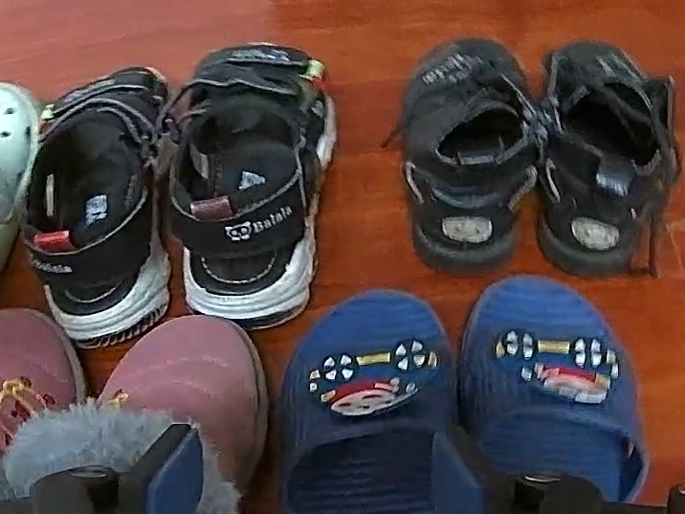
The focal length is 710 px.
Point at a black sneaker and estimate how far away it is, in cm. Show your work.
Pixel: (261, 131)
Opposite edges: (173, 180), (319, 189)
Apparent size = √((319 − 173)² + (189 − 180)²) = 146 px
True size ≈ 7.2 cm
Distance from the camera = focal length × true size / apparent size = 710 × 7.2 / 146 = 35.0 cm
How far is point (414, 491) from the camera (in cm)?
29.3
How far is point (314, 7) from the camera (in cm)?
51.1
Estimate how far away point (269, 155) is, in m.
0.344
